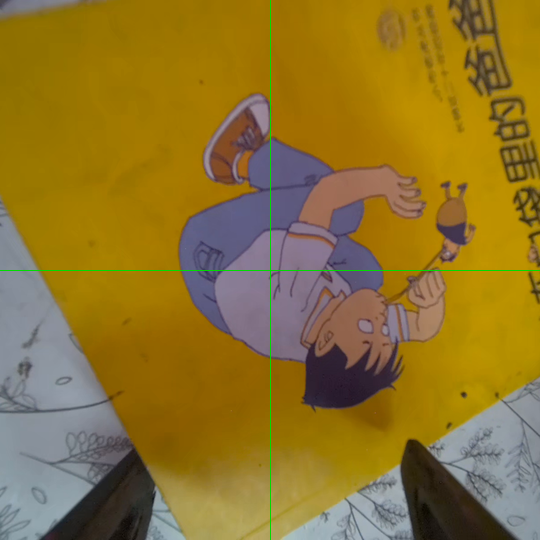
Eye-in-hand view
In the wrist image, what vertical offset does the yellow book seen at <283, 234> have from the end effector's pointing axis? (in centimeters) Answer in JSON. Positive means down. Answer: {"down_cm": -5.9}
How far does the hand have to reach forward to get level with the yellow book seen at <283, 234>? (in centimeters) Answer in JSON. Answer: {"result_cm": 2.7}
